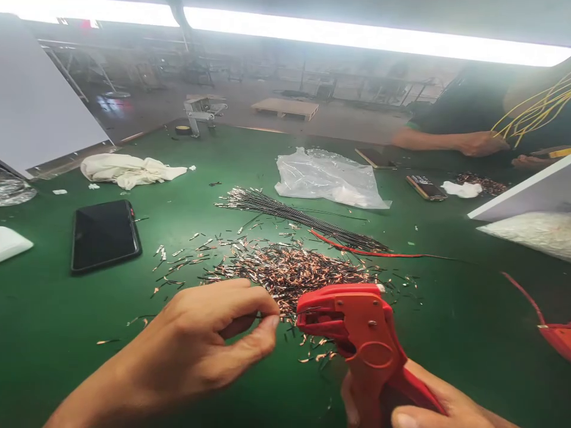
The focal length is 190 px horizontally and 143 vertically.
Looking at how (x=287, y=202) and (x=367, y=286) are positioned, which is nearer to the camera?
(x=367, y=286)

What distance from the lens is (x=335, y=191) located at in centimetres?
44.6

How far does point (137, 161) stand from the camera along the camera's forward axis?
0.409m

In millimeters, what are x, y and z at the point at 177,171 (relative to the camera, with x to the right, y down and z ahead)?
(-266, -140, 457)

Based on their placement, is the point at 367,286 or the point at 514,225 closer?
the point at 367,286

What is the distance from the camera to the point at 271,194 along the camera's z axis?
0.431 meters

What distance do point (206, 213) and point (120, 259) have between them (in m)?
0.156

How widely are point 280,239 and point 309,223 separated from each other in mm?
74

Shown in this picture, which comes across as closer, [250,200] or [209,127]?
[250,200]

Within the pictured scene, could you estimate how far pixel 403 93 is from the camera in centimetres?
513.4

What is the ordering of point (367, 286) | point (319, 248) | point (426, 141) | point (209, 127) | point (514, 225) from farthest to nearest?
point (209, 127) > point (426, 141) > point (514, 225) > point (319, 248) > point (367, 286)

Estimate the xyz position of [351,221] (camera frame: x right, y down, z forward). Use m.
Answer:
(0.135, 0.019, 0.388)

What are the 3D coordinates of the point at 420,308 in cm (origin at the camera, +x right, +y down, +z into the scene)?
(18.6, 17.3, 26.3)

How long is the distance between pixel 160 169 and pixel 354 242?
0.474 m

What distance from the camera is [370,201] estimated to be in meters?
0.408

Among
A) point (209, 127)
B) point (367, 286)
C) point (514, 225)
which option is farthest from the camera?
point (209, 127)

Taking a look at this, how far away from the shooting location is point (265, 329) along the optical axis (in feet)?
0.423

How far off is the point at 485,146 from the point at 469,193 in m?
0.199

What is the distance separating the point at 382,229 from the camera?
37.9 centimetres

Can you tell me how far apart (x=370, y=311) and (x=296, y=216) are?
0.845 ft

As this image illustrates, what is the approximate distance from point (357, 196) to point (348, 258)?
0.181 meters

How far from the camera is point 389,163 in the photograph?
0.616 m

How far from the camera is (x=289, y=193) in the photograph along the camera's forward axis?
418 millimetres
